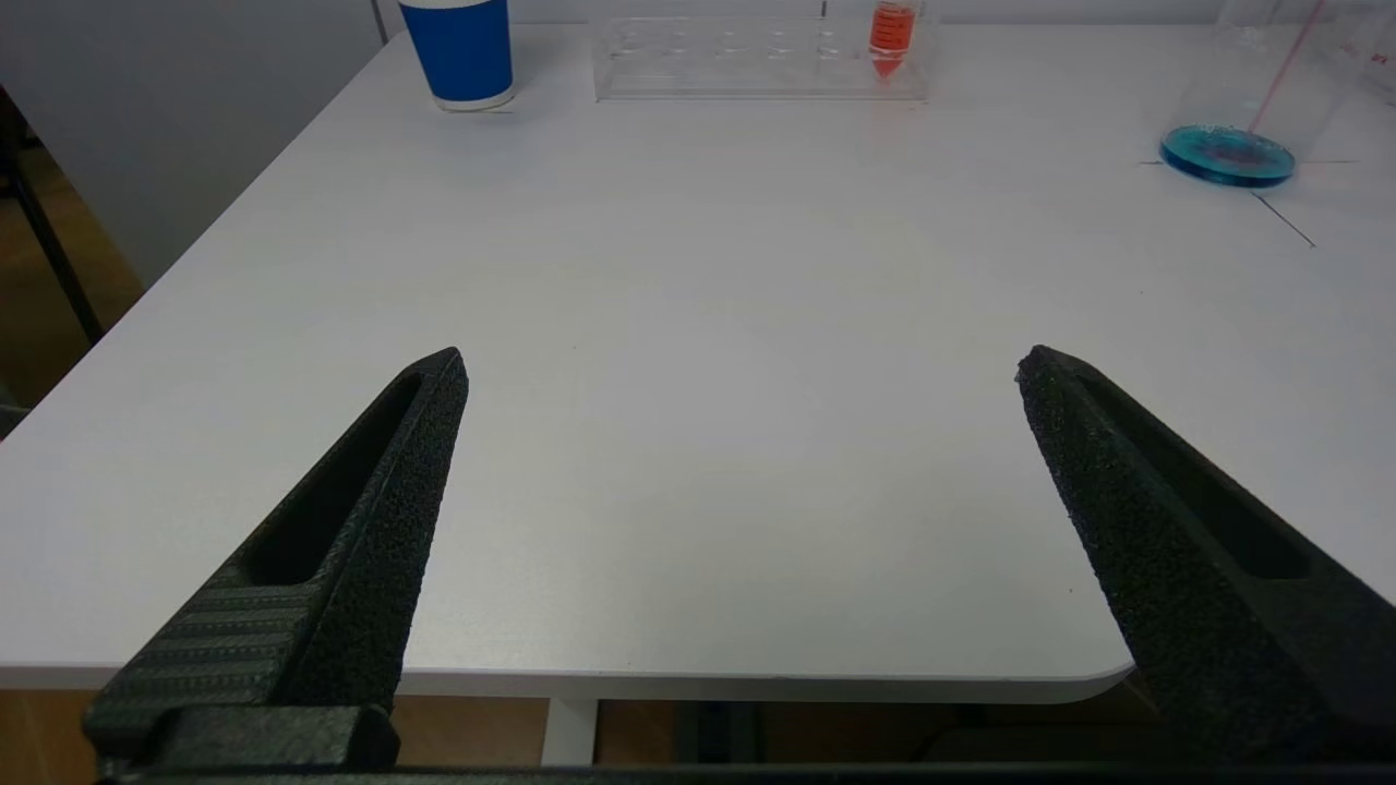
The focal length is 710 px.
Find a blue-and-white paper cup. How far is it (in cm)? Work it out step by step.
Position in the image: (462, 47)
Edges: (419, 56), (509, 49)
Size in pixels = √((509 − 419)² + (56 − 49)²) = 90 px
Physical size ≈ 6.1 cm
Distance = focal length × physical size ÷ size in pixels = 710 × 6.1 ÷ 90 = 48.1 cm
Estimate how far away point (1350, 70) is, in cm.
39.4
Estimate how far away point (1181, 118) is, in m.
0.46
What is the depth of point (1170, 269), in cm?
35.9
